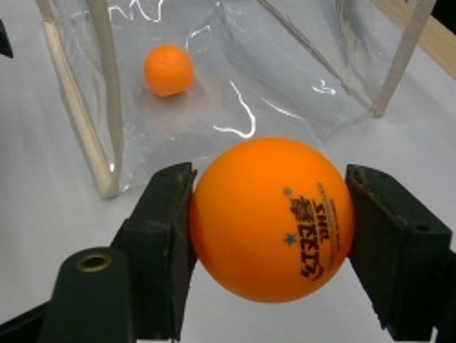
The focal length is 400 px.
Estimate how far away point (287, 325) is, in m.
0.227
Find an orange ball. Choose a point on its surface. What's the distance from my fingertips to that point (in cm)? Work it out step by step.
Where the fingertips would meet: pixel (267, 196), depth: about 11.2 cm
Orange ball: pixel (168, 68), depth: about 29.8 cm
Ahead = object depth - fingertip depth = 29.8 - 11.2 = 18.6 cm
Right of the fingertips: about -6.0 cm
Down from the fingertips: about -8.5 cm
Straight-line distance = sqrt(ahead^2 + right^2 + down^2) = sqrt(18.6^2 + (-6.0)^2 + (-8.5)^2) = 21.3 cm
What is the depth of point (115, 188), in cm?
25.6
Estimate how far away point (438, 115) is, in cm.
35.2
